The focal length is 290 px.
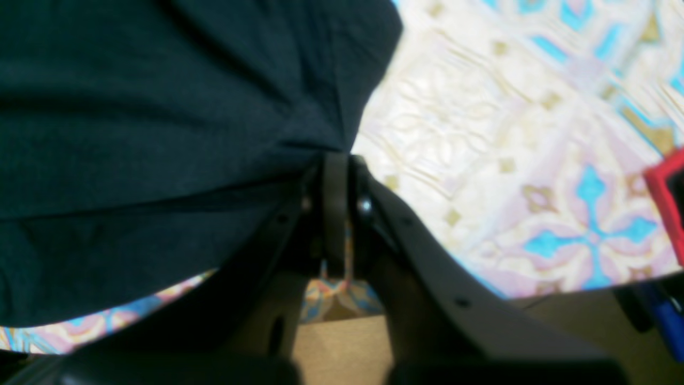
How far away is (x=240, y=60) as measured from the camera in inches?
4.81

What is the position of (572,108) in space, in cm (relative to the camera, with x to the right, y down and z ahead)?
(10.4, -3.8, 13.2)

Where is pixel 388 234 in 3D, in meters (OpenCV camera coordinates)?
(0.013, 0.011, 0.080)

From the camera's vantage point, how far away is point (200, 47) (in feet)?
0.405

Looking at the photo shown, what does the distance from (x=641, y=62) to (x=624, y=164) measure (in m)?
0.046

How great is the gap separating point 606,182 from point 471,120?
2.73 inches

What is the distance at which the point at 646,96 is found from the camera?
0.425 ft

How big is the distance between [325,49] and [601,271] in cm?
16.5

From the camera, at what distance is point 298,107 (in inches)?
4.90

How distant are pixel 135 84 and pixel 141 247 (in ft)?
0.236

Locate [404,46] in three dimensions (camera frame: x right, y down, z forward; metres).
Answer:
(0.028, -0.066, 0.131)

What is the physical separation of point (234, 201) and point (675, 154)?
203mm

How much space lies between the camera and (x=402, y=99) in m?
0.134

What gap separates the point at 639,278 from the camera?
0.139 meters

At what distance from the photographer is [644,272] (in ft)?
0.454

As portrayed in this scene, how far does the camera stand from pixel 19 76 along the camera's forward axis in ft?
0.398

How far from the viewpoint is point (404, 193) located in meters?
0.140

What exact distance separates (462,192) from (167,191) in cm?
13.5
